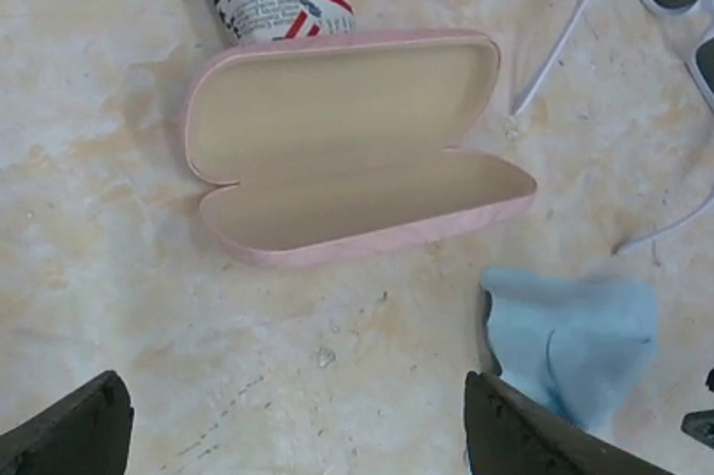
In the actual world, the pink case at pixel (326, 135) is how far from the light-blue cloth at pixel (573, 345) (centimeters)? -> ~18.1 centimeters.
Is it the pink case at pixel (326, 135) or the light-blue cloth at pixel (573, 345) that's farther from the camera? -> The light-blue cloth.
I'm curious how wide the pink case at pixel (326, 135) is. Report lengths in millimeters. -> ~90 millimeters.
